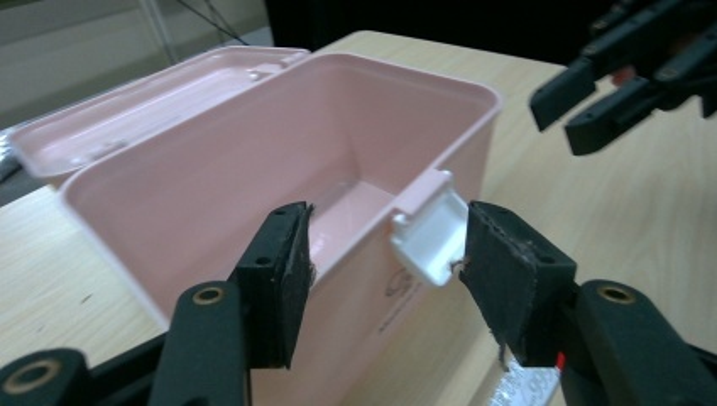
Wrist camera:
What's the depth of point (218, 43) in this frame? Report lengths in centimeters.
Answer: 159.4 cm
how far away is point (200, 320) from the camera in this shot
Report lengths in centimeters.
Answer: 6.1 cm
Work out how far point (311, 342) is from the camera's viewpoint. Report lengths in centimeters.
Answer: 15.3 cm
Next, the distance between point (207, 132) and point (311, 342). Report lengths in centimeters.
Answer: 16.2 cm
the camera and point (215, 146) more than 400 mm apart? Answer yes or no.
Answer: No
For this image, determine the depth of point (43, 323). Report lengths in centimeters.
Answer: 27.6 cm
